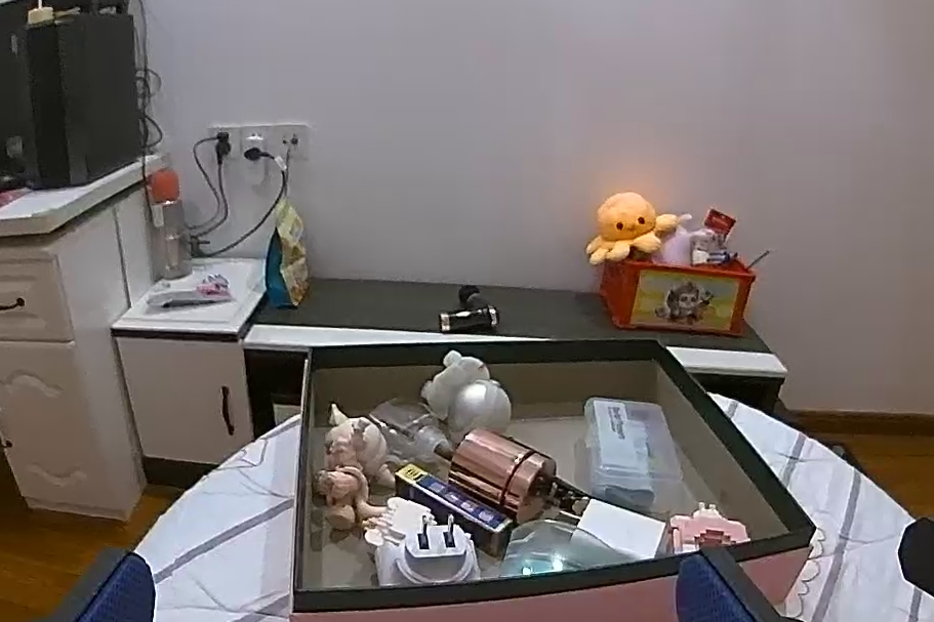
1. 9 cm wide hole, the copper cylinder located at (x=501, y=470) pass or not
Yep
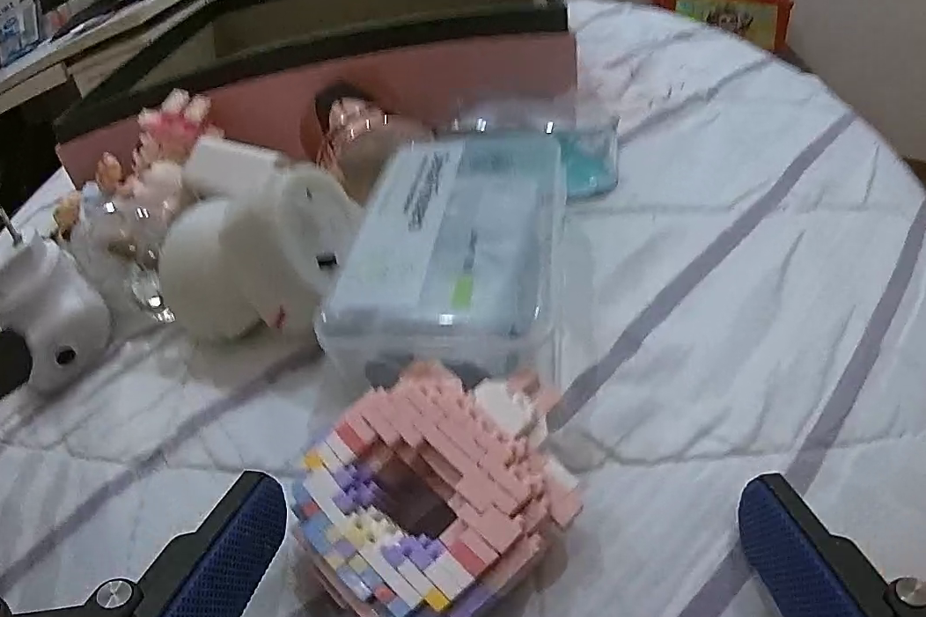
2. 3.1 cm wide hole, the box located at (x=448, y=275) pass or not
Nope
